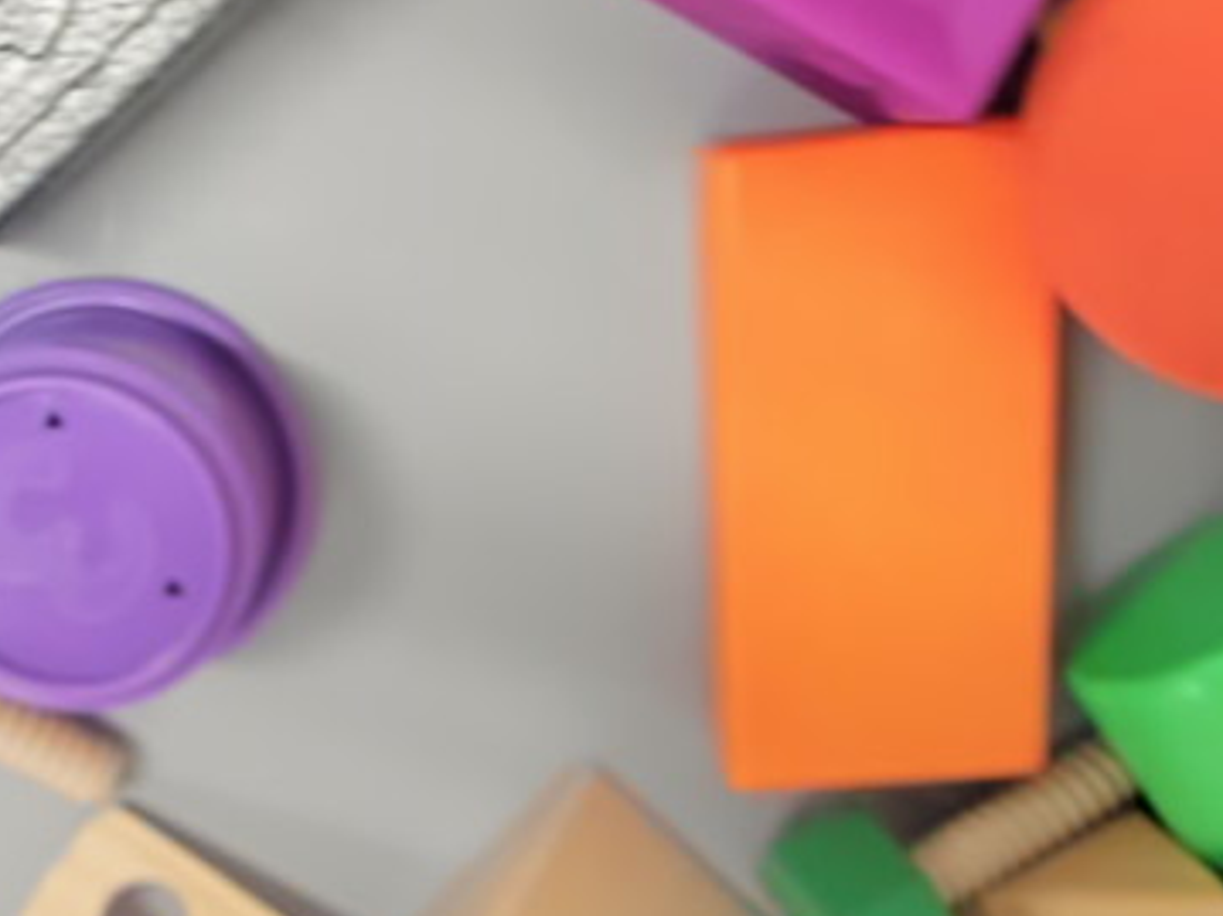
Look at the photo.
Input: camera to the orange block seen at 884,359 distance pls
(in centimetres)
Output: Estimated at 23.4 centimetres.
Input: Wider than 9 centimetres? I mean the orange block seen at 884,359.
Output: No
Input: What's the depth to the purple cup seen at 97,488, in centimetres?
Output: It's 22.4 centimetres away.
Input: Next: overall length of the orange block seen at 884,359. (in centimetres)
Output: around 9.0 centimetres
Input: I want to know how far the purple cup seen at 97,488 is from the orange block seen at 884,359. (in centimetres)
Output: Around 10.7 centimetres.
